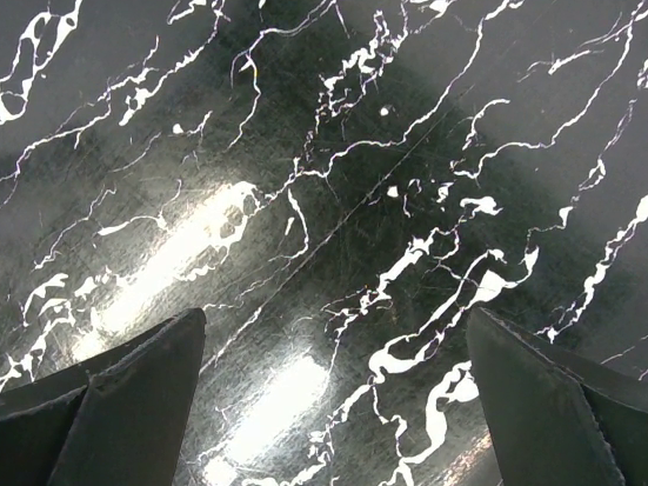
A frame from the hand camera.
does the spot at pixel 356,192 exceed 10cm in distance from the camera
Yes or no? yes
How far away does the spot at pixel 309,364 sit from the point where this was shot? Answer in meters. That's 0.270m.
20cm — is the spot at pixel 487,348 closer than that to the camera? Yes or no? yes
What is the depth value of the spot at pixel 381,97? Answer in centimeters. 28.0cm, roughly.
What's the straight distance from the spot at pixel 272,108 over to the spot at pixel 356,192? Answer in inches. Just about 2.9in.
